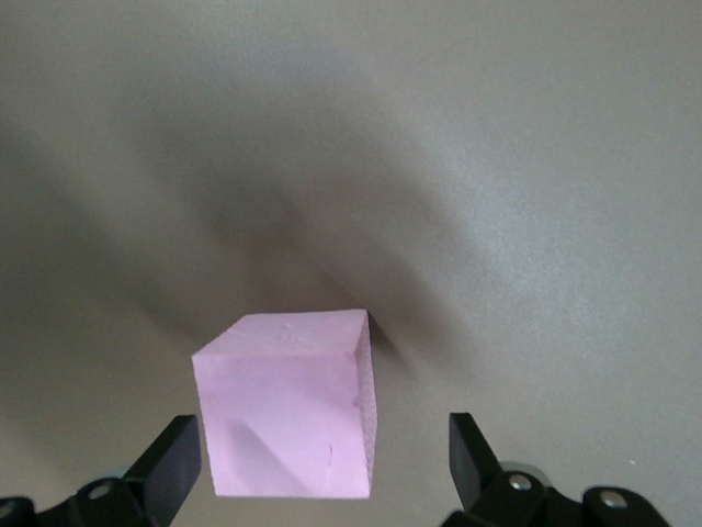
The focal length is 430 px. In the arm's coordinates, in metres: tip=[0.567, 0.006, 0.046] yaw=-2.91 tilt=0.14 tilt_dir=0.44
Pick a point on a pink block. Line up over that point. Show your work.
Pink block: pixel (286, 392)
Where the gripper would land: (325, 419)
Gap right in the image: about -0.013 m
Gap up in the image: about 0.013 m
Image right, in the arm's axes = (cos(yaw), sin(yaw)) = (cos(-2.91), sin(-2.91)) = (-0.973, -0.230)
Image up, in the arm's axes = (-sin(yaw), cos(yaw)) = (0.230, -0.973)
Move = gap right * image right + gap up * image up = -0.013 * (-0.973, -0.230) + 0.013 * (0.230, -0.973) = (0.016, -0.010) m
Target = tip + move = (0.567, 0.006) + (0.016, -0.010) = (0.583, -0.004) m
Distance to move = sqrt(0.016^2 + (-0.010)^2) = 0.019 m
Lined up before moving (within 0.02 m)? 0.019 < 0.02, so yes
